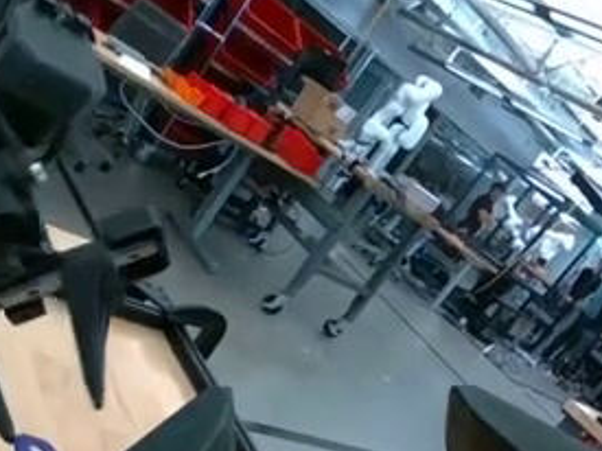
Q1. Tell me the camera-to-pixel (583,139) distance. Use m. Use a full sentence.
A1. The camera sees pixel (583,139) at a depth of 5.35 m.

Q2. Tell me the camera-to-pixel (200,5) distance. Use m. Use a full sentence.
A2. The camera sees pixel (200,5) at a depth of 4.58 m.

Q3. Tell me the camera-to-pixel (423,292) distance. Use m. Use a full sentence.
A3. The camera sees pixel (423,292) at a depth of 5.53 m.

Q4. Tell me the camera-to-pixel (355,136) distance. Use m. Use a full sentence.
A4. The camera sees pixel (355,136) at a depth of 3.97 m.

